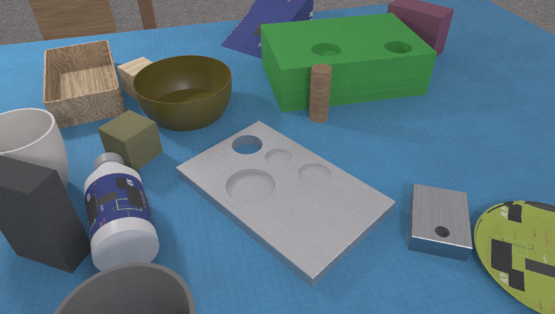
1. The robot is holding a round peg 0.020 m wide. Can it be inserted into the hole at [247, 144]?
yes
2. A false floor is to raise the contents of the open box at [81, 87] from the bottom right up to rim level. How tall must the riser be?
0.038 m
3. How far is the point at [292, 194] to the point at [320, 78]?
0.162 m
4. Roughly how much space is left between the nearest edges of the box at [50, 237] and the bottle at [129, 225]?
0.004 m
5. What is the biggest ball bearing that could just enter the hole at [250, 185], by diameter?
0.053 m
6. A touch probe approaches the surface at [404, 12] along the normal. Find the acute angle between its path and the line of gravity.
90 deg
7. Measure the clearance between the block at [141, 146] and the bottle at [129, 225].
0.009 m
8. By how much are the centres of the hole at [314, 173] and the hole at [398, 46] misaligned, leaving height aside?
0.242 m
